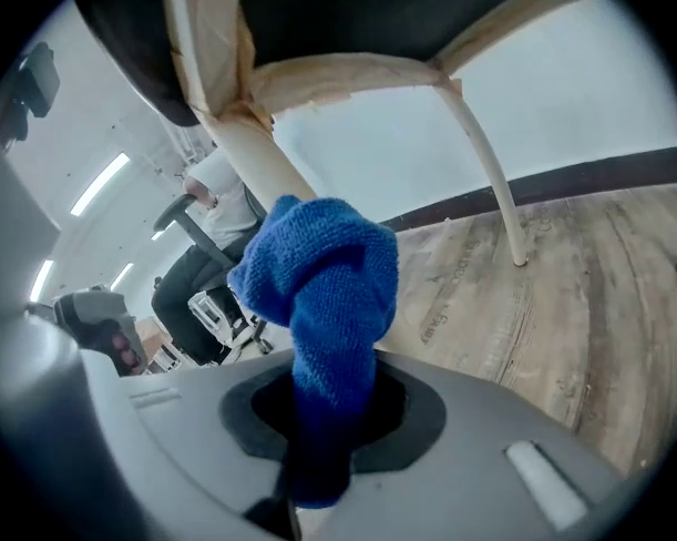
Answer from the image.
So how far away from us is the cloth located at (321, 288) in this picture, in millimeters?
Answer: That's 72 millimeters.
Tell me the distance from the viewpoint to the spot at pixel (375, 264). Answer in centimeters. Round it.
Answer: The spot at pixel (375, 264) sits about 8 centimeters away.
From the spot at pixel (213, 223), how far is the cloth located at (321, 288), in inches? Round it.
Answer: Just about 33 inches.
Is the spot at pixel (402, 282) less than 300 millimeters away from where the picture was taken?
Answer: No
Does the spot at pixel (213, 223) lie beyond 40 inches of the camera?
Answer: No
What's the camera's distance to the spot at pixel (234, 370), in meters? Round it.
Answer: 0.06 meters, roughly.
